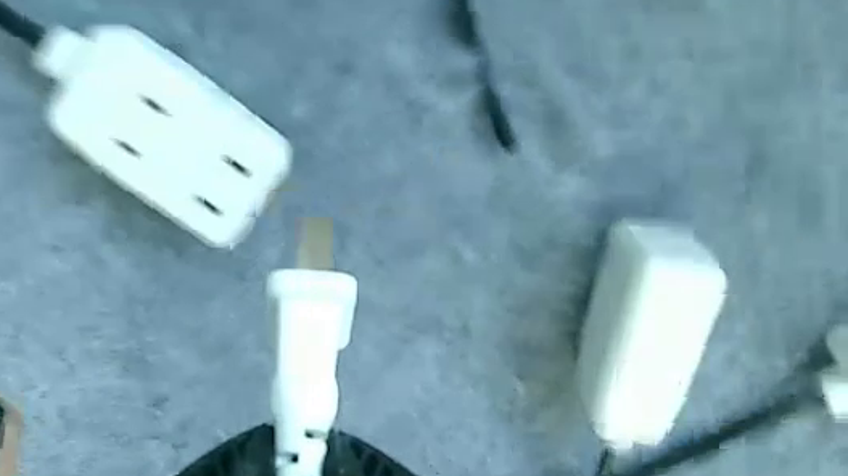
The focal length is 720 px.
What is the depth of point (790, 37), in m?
0.17
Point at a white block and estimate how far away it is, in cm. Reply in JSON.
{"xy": [646, 333], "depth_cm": 17.0}
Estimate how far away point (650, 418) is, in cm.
18.2
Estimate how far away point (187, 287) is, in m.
0.20
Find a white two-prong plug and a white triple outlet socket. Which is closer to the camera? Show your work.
White two-prong plug: at (306, 346), depth ≈ 13.0 cm
White triple outlet socket: at (164, 155), depth ≈ 16.6 cm
Depths: 13.0 < 16.6
Answer: white two-prong plug
